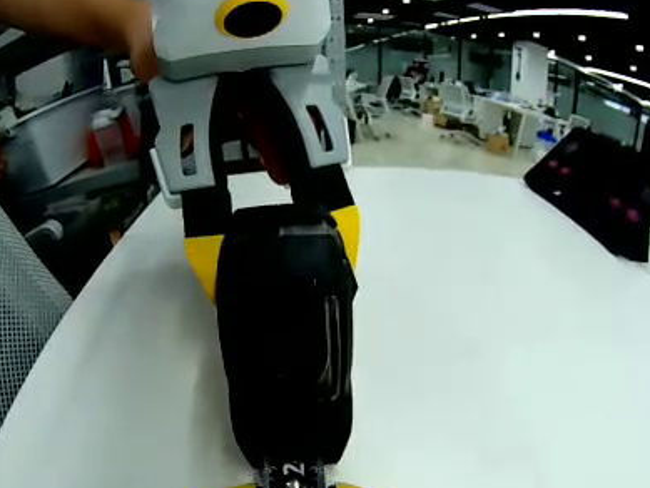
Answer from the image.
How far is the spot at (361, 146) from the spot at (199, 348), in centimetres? Around 320 centimetres.
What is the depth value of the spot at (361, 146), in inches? Around 126 inches.
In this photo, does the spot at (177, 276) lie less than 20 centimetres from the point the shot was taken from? Nope.
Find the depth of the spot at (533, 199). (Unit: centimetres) Around 43 centimetres.
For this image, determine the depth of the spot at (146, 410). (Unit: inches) Around 5 inches.
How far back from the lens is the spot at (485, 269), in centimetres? Around 26 centimetres.
